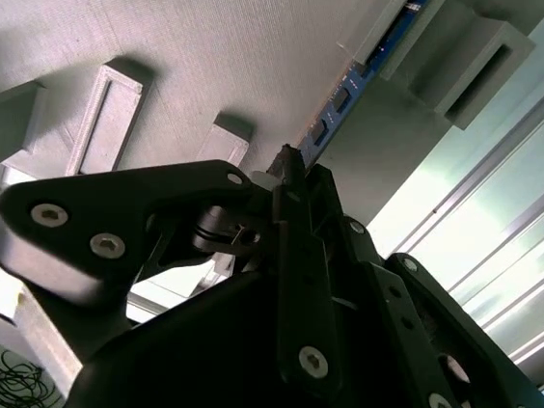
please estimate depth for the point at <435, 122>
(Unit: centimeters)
Depth: 16.4 centimeters.
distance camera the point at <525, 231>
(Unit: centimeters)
Around 19.8 centimeters.
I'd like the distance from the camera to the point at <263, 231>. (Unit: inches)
About 4.2 inches from the camera.
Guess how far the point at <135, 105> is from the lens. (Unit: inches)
That's 6.1 inches.
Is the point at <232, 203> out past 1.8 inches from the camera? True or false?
True
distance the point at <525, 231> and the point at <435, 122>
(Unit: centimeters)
Best guess: 8.7 centimeters.
